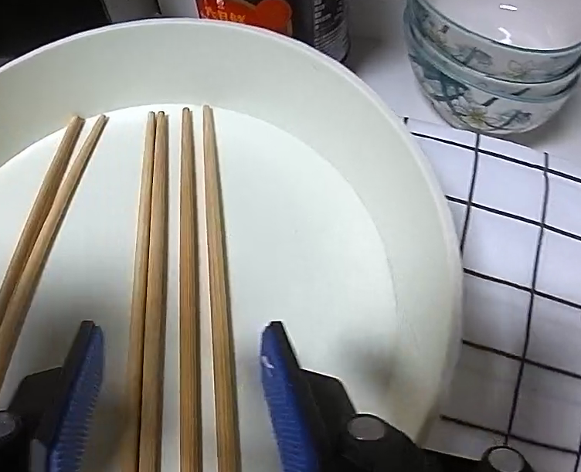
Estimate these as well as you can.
What's the difference between how far the spot at pixel (450, 164) is and how far the plate @ (411, 196) is from the camera in centimeters?
Answer:
8.1 cm
What's the difference between how far the spot at pixel (383, 15) is and how far the spot at pixel (303, 213) is from the camera in centimeters?
Answer:
8.9 cm
What's the difference between how far the spot at pixel (526, 193) is and how far the spot at pixel (257, 432) is from the camera in centimeters?
Answer:
7.4 cm
depth from camera for the spot at pixel (64, 230)
In centimeters, please.
Answer:
23.4 cm
How far off is the spot at pixel (201, 297) from whoever took this picture in centimeters?
Answer:
21.5 cm
how far is it the plate @ (411, 196) to the spot at pixel (450, 164)
In centimeters, please.
Answer:
9.7 cm
